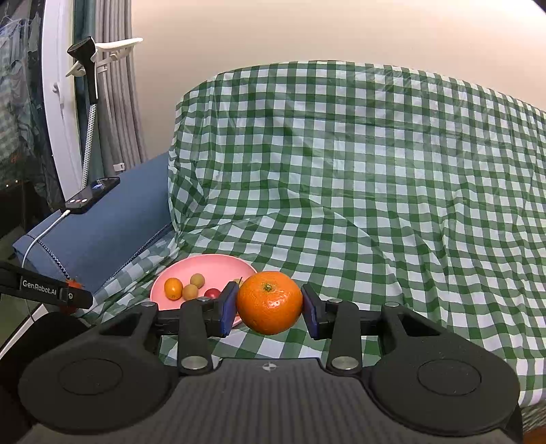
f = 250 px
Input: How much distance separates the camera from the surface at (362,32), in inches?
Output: Looks like 25.0 inches.
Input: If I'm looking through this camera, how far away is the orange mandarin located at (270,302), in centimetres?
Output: That's 11.6 centimetres.
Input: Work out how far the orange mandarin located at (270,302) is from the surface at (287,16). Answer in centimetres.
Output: roughly 96.1 centimetres
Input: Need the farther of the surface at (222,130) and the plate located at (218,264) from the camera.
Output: The farther one is the surface at (222,130).
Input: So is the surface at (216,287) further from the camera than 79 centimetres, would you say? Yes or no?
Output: no
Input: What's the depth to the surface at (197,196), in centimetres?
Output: Approximately 69.1 centimetres.
